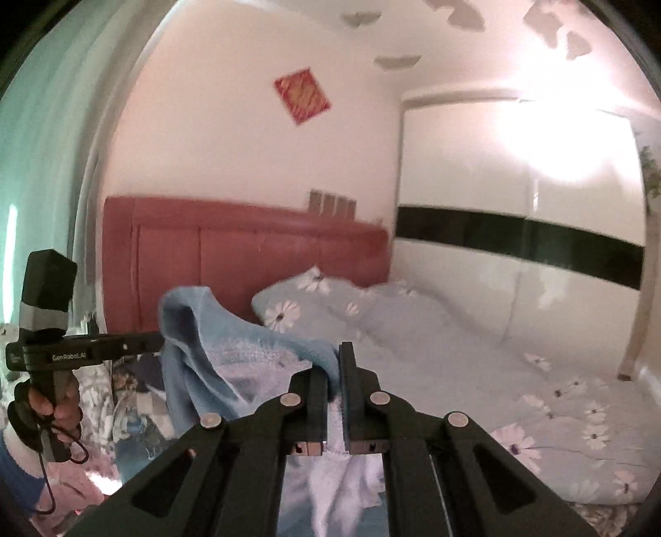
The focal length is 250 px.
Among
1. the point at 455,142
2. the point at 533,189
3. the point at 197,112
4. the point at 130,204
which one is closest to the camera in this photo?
the point at 130,204

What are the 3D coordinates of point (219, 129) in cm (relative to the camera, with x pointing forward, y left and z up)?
(98.7, 53.3, 75.8)

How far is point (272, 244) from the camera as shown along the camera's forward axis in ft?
3.823

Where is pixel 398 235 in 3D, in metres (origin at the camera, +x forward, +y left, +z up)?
(2.027, -0.569, 0.411)

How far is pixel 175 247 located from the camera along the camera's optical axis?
851mm

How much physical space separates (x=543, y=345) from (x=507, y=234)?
0.790 meters

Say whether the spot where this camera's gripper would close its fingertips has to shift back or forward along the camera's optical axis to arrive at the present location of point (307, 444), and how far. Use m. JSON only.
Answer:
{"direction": "back", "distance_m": 0.063}

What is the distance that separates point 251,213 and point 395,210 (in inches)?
52.87

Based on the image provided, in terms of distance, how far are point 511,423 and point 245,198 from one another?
4.698 feet

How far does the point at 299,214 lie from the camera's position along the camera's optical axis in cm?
129.7

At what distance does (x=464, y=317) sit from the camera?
5.223 ft

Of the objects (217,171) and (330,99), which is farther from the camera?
(330,99)

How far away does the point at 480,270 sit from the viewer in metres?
1.540

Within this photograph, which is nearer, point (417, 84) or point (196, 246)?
point (196, 246)

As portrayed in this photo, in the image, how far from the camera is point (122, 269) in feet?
2.348

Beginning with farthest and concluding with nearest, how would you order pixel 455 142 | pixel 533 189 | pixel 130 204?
pixel 455 142 → pixel 533 189 → pixel 130 204

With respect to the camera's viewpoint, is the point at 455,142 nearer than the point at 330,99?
No

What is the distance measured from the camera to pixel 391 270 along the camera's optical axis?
2065 millimetres

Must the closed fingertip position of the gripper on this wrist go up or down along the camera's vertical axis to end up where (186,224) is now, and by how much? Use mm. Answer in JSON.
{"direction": "up", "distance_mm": 278}

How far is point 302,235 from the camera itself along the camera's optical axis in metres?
1.291

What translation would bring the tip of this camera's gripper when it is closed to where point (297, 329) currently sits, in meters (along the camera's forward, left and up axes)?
(0.818, 0.122, -0.129)

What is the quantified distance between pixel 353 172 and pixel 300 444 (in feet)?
5.843

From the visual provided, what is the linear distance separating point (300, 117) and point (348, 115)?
1.424 ft

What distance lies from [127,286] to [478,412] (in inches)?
50.90

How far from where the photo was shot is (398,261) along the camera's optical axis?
201.9cm

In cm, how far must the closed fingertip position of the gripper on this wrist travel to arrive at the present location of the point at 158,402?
71.2

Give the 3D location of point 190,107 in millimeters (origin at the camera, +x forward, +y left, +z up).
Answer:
(849, 657, 843)
